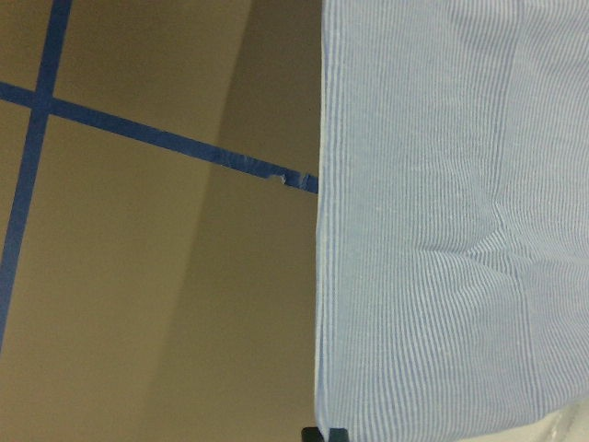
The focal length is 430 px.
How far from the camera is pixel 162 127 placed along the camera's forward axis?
0.252 metres

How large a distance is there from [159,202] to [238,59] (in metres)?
0.096

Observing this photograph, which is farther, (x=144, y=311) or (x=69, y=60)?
(x=144, y=311)

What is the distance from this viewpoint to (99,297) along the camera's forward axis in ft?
0.866

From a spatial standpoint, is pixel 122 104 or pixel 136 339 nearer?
pixel 122 104

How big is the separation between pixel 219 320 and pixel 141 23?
0.598 ft

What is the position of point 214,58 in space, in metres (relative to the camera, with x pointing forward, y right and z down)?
(0.246, -0.046, -0.095)

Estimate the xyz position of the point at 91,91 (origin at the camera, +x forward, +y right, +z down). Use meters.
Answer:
(0.246, -0.117, -0.076)

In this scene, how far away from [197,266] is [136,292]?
4.1cm

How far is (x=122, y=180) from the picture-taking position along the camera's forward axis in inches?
10.07

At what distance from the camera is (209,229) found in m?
0.265

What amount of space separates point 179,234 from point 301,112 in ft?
0.344

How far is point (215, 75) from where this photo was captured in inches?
9.77

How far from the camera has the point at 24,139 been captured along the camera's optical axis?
24.5cm

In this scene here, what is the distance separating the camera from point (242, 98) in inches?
9.90

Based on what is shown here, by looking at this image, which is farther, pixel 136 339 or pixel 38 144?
pixel 136 339

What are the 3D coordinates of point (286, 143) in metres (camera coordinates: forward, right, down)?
(0.258, -0.005, -0.048)

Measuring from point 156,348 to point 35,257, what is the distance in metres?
0.092

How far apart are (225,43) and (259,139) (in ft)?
0.187

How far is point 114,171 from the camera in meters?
0.254

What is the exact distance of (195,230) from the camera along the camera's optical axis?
26.4 cm
